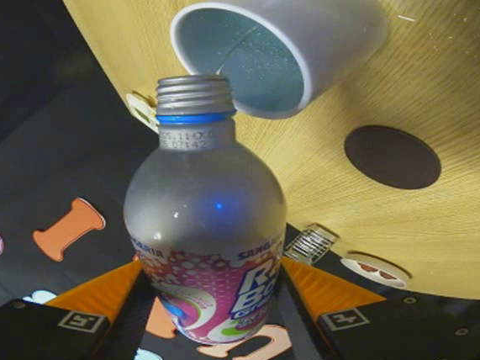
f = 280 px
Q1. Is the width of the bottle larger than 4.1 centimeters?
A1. yes

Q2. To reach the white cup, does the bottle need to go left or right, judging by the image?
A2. right

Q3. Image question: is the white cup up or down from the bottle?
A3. up

